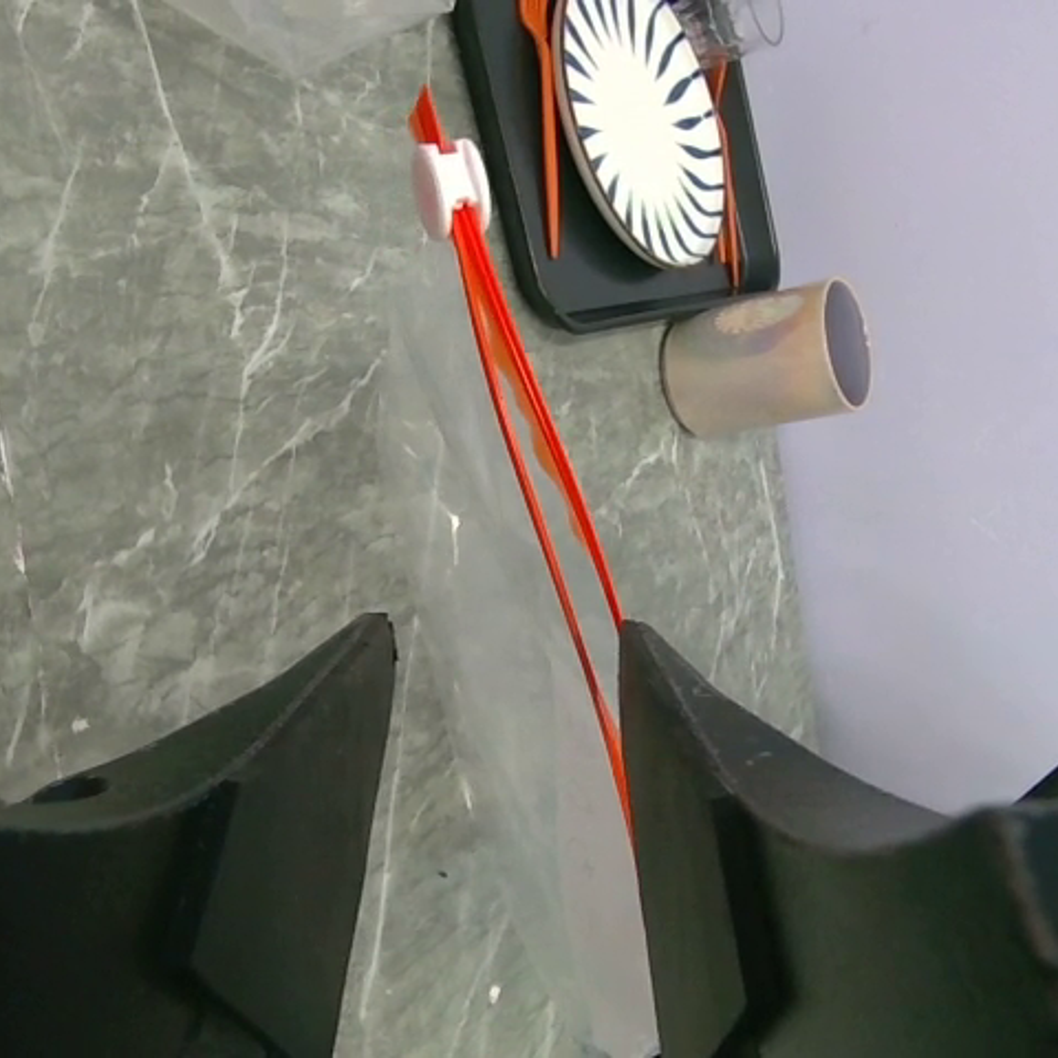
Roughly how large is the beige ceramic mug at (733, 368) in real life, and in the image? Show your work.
Real span: about 13.8 cm
Edges: (662, 385), (866, 339)
Span in pixels = sqrt((866 - 662)^2 + (385 - 339)^2) = 209 px
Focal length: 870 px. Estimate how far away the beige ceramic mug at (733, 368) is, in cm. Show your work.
Depth = focal length * real span / span in pixels = 870 * 13.8 / 209 = 57.4 cm
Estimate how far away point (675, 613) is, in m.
0.577
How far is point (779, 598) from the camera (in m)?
0.706
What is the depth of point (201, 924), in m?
0.066
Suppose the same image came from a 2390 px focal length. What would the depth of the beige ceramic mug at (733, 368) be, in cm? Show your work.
Depth = focal length * real span / span in pixels = 2390 * 13.8 / 209 = 157.8 cm
